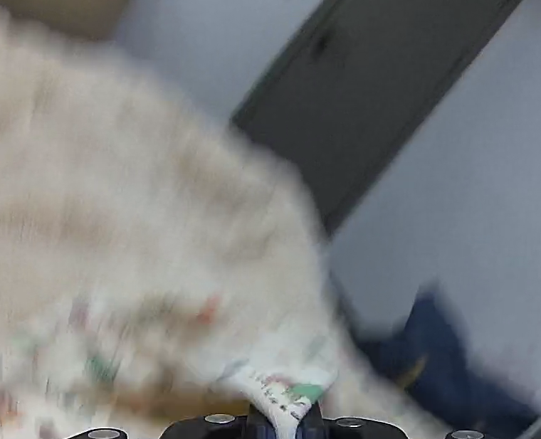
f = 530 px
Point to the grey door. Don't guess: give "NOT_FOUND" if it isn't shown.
<372, 52>
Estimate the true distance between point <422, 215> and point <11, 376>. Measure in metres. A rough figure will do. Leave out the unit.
2.0
